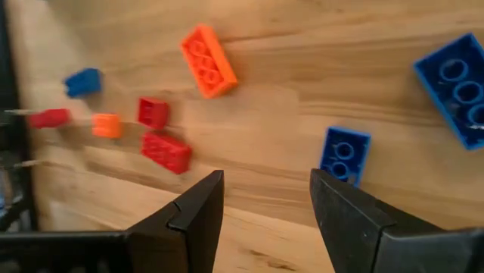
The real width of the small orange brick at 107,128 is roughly 0.04 meters.
